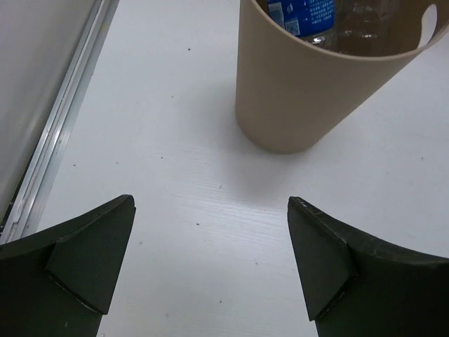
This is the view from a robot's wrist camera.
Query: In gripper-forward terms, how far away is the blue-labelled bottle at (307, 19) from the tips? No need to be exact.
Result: 20 cm or so.
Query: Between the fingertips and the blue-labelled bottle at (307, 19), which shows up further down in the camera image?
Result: In the camera image, the fingertips appear further down.
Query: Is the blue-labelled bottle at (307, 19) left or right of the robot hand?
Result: right
